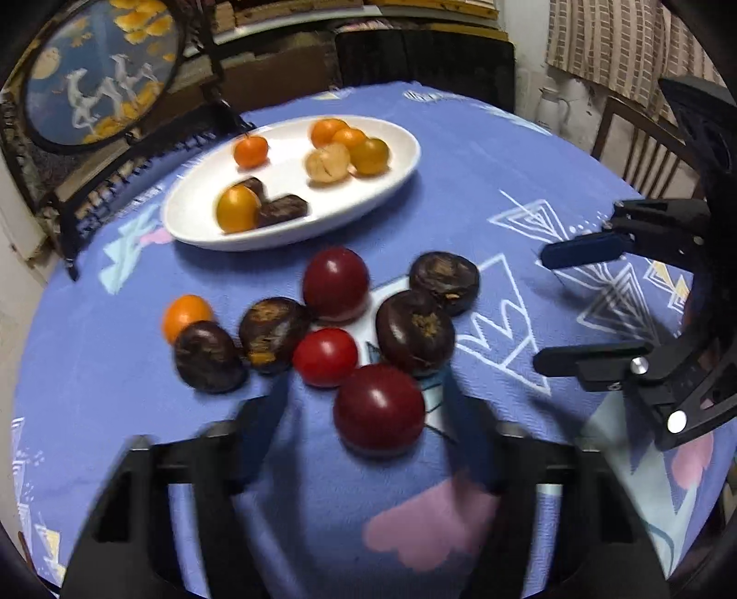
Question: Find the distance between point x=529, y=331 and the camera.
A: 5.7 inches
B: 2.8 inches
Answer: A

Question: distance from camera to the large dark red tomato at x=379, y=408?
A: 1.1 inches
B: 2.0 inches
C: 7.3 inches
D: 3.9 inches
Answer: D

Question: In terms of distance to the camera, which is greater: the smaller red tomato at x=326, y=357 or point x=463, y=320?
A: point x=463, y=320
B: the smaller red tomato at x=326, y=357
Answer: A

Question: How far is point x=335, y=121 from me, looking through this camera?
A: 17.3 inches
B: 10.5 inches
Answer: B

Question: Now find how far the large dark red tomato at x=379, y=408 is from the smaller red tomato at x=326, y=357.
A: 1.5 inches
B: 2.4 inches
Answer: A

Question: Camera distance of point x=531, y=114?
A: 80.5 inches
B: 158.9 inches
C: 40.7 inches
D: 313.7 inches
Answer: C

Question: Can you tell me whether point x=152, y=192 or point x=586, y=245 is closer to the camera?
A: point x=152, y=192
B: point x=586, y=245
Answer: B

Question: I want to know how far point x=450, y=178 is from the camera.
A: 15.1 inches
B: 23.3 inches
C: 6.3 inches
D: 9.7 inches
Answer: D

